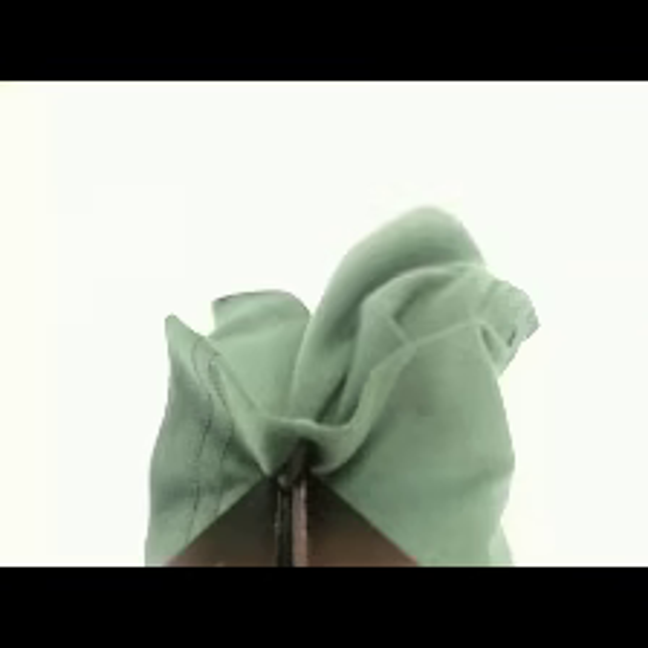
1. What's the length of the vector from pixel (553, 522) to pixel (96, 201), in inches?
13.6 inches
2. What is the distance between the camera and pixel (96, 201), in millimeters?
434 millimeters
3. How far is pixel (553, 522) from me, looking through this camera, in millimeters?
382 millimeters
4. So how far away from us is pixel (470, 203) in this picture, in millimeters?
398 millimeters
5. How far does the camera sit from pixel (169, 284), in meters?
0.418 meters
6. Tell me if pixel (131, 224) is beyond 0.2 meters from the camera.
yes
